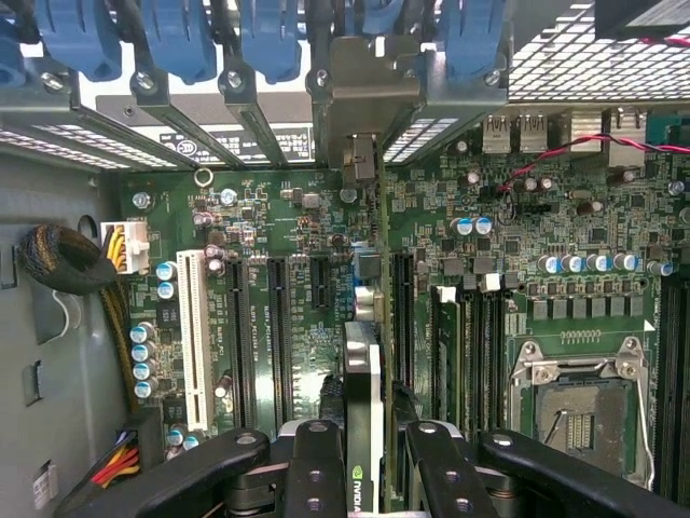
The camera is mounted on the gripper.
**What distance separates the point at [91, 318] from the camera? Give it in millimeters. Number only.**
189

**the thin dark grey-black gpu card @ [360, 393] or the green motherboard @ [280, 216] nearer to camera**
thin dark grey-black gpu card

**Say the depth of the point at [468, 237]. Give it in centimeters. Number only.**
21.5

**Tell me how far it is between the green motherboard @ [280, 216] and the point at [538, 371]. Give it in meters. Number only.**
0.155

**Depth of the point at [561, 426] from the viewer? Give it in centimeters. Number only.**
22.5

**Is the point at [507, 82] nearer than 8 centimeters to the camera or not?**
No

